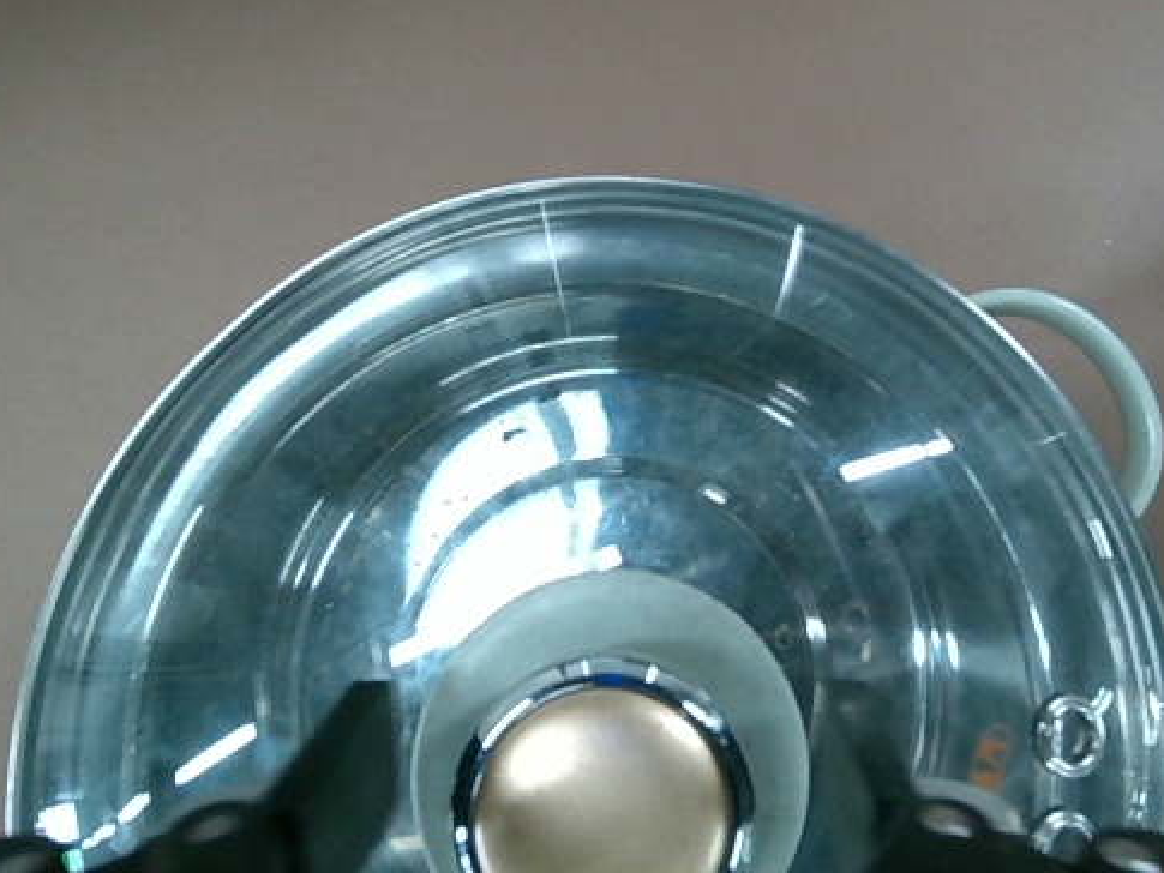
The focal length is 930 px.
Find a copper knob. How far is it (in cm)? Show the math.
Pixel: (601, 799)
Edge pixels: (471, 807), (733, 807)
Apparent size = 733 - 471 = 262 px
Actual size ~ 3.9 cm
Depth = focal length * actual size / apparent size = 930 * 3.9 / 262 = 13.8 cm
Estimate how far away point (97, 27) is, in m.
0.361
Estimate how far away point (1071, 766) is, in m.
0.185
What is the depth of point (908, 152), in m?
0.363
